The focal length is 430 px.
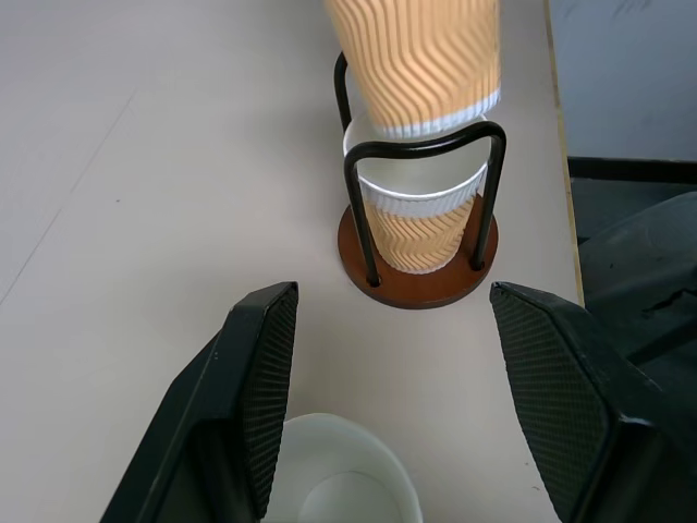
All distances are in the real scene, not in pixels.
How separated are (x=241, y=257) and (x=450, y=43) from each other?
21.0 centimetres

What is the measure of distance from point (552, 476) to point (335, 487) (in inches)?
6.78

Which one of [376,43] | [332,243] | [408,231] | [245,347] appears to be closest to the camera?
[245,347]

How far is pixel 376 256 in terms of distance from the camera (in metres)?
0.281

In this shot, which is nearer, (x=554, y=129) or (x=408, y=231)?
(x=408, y=231)

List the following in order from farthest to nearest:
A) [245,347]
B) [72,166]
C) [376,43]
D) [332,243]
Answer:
[72,166] > [332,243] > [376,43] > [245,347]

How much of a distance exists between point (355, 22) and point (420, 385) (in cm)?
18.7

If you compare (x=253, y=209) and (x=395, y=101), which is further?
(x=253, y=209)

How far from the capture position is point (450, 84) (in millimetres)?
154

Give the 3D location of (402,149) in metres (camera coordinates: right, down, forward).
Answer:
(0.021, -0.044, 0.168)

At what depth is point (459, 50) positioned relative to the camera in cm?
14.6

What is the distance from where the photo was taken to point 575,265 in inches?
10.56

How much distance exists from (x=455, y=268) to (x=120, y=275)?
240 millimetres

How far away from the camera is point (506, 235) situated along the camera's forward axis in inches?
11.26

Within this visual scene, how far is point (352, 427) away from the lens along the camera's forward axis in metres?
0.192

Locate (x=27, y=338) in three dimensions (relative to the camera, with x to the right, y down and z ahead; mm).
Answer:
(-227, 53, 299)

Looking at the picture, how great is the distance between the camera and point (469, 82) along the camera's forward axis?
15.7 cm

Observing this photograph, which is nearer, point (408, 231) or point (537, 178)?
point (408, 231)

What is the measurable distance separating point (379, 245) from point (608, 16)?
0.795 metres

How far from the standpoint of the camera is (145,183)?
359 mm

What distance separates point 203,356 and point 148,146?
36.9 cm

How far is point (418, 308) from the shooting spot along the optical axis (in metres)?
0.269

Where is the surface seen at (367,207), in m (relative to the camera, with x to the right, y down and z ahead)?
(0.009, -0.029, 0.221)
